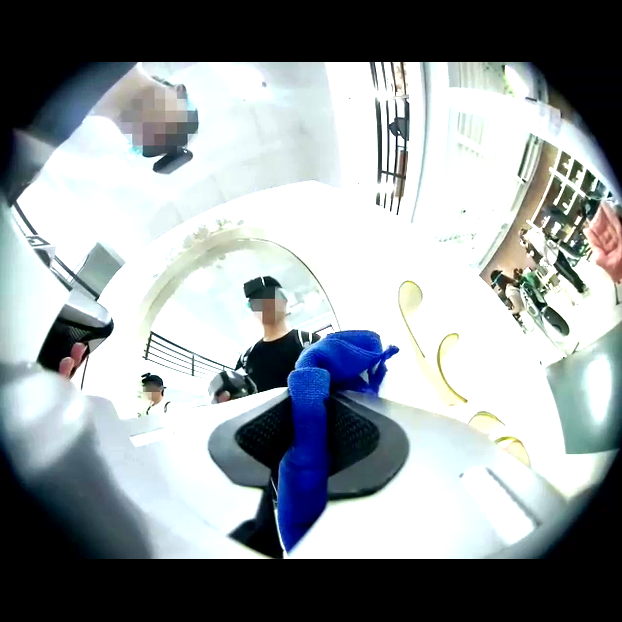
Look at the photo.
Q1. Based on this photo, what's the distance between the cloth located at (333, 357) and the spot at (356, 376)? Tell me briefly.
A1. About 2.3 cm apart.

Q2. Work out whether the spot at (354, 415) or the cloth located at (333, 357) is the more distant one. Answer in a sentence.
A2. The cloth located at (333, 357) is further.

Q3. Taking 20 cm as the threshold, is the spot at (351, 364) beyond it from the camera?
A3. no

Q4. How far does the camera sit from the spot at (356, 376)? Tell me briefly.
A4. 10.1 cm.

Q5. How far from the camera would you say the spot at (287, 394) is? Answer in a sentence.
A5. The depth is 8.9 cm.

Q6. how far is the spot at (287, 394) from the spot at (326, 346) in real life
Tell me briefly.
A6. Best guess: 4.2 cm.

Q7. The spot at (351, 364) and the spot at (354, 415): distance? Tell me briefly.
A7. About 3.7 cm, straight-line.

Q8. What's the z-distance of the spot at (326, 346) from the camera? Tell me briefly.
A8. Approximately 10.2 cm.

